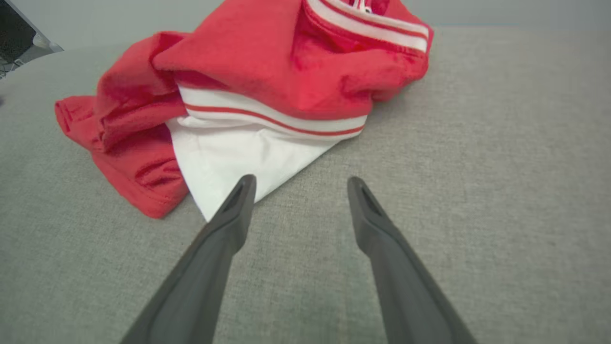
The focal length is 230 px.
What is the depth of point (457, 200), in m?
0.142
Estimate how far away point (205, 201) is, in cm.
14.3
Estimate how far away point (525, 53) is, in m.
0.213
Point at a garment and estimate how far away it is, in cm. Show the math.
Location: (270, 80)
Edges: (206, 18), (303, 167)
Size in pixels = √((303 - 206)² + (167 - 18)²) = 178 px
Actual size ≈ 10.8 cm
Depth = focal length · actual size / size in pixels = 230 · 10.8 / 178 = 14.0 cm
